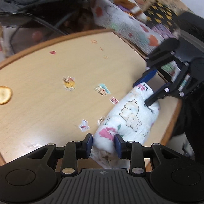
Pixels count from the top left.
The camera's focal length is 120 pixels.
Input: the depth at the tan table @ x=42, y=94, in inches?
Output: Maybe 6.6 inches.
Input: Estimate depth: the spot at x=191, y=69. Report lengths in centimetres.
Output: Estimated at 15.1 centimetres.
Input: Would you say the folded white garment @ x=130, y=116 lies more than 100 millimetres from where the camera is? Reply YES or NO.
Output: YES
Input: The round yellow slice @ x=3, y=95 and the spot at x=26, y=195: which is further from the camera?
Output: Probably the round yellow slice @ x=3, y=95.
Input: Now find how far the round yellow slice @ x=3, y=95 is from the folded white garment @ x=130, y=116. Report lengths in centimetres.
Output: It comes to 20.7 centimetres.
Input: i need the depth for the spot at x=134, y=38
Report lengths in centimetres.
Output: The depth is 83.6 centimetres.
